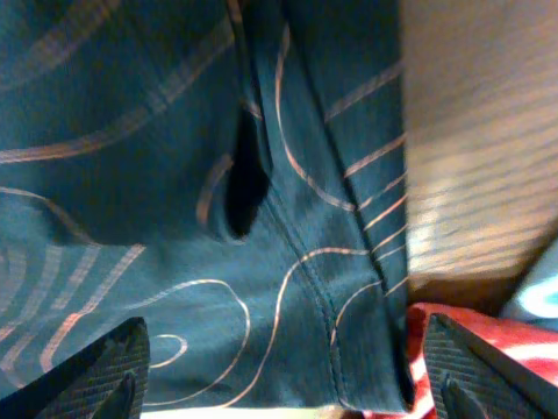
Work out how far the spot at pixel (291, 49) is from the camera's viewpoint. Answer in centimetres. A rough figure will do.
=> Around 7 centimetres.
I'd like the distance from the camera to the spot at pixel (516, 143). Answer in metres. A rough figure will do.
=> 0.09 metres.
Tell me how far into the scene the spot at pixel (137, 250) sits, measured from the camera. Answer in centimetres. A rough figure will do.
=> It's 10 centimetres away.
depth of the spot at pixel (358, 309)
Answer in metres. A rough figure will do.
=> I'd estimate 0.12 metres.
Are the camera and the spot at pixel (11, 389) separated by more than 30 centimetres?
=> no
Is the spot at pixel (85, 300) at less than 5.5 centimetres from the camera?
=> no
